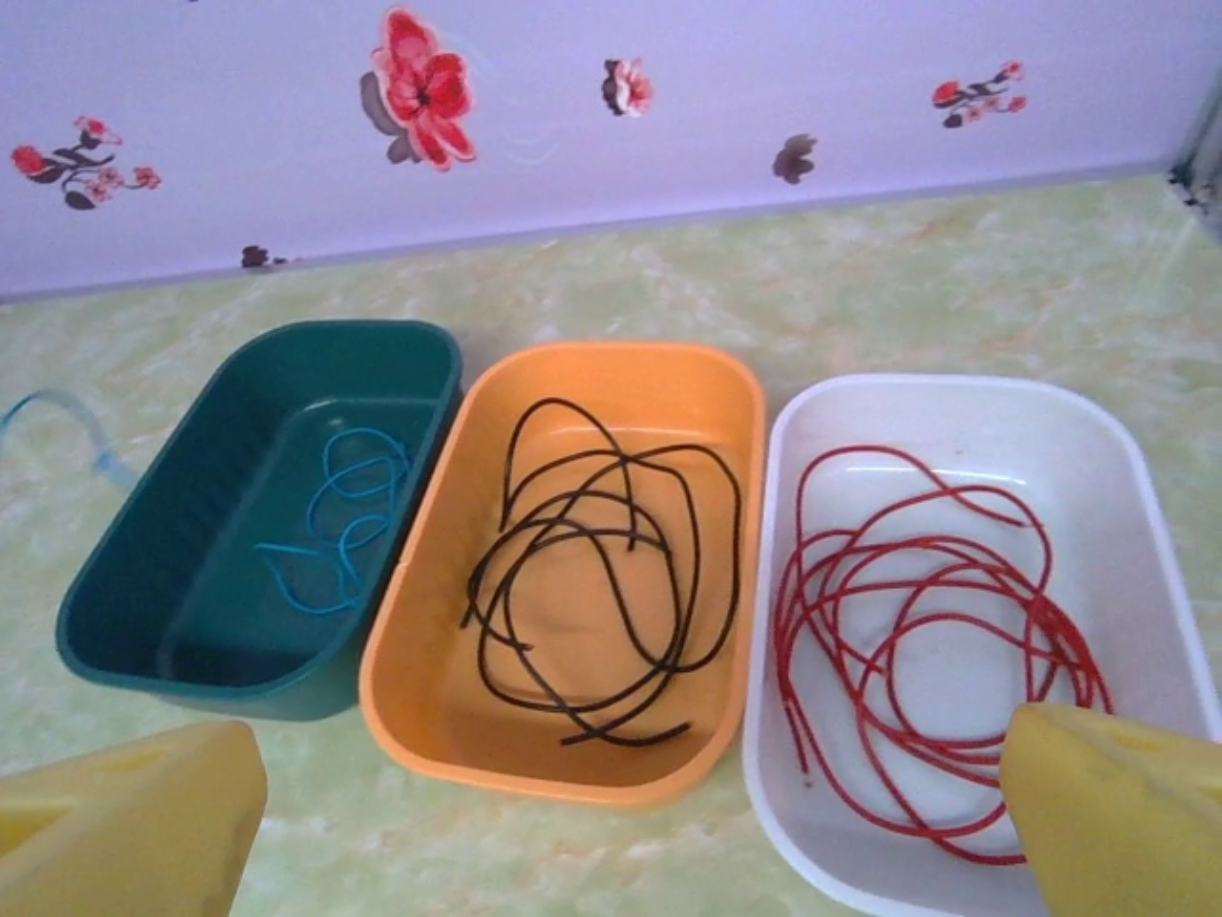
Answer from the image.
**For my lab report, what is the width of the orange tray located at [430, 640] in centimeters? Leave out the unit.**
16.3

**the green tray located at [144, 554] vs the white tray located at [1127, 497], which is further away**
green tray

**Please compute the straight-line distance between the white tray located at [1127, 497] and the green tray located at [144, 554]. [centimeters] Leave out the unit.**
49.0

